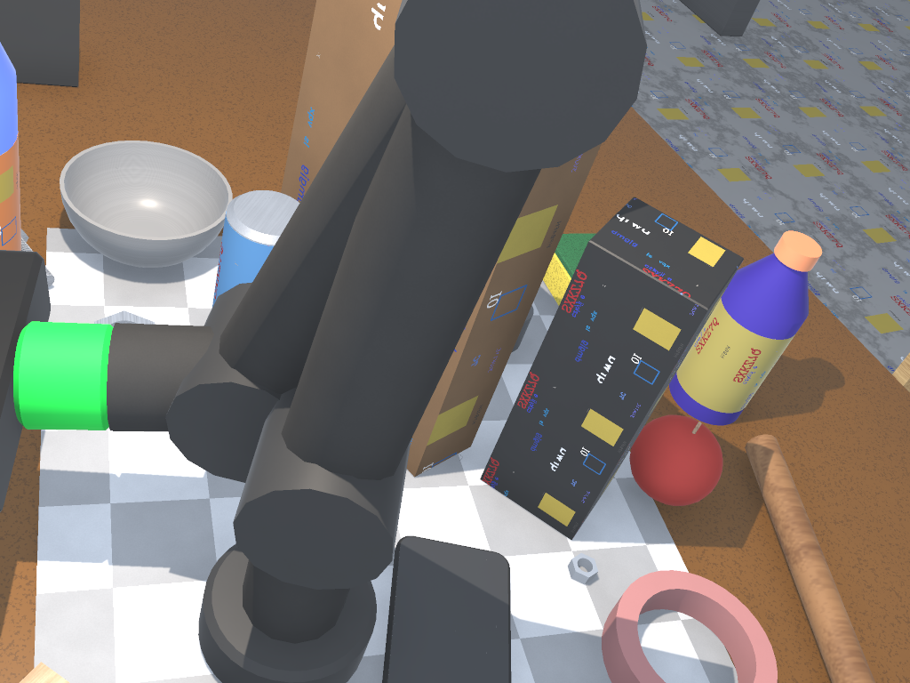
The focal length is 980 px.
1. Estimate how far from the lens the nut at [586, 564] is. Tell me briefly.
The nut at [586, 564] is at a depth of 63.2 cm.
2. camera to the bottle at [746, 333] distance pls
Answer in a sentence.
Judging by eye, the bottle at [746, 333] is 71.5 cm from the camera.
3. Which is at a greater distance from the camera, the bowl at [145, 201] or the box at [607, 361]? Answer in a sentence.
Seen from the camera, of the bowl at [145, 201] and the box at [607, 361] the further one is the bowl.
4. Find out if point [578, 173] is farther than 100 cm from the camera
No
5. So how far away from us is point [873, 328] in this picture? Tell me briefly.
The photo places point [873, 328] at a depth of 228.4 cm.
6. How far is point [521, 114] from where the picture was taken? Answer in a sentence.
From where the picture was taken, point [521, 114] is about 28.3 cm away.
